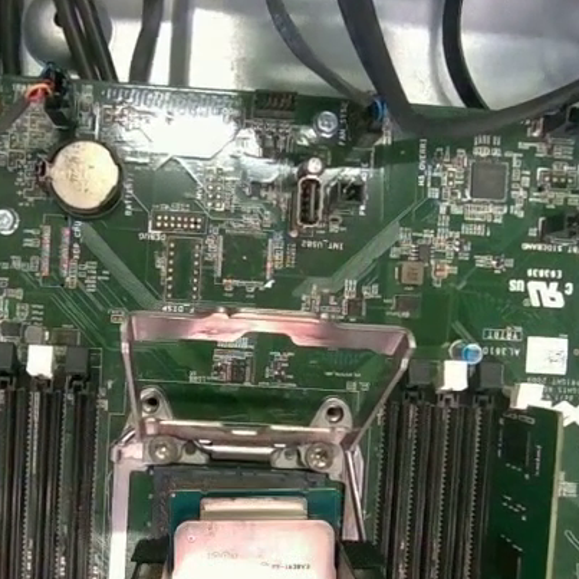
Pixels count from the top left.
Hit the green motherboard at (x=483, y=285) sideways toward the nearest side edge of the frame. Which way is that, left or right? right
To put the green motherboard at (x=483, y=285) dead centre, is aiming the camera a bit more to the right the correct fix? yes
